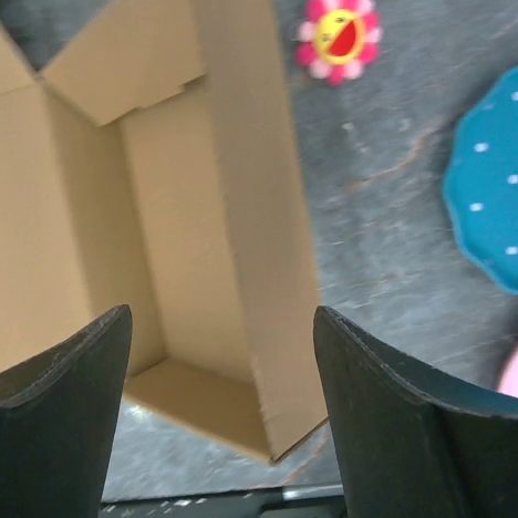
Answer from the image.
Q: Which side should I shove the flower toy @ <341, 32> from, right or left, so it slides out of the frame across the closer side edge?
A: Left.
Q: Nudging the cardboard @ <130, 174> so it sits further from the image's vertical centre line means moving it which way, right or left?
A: Left.
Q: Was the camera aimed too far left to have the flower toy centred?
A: Yes.
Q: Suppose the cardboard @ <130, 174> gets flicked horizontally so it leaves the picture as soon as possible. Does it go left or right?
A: Left.
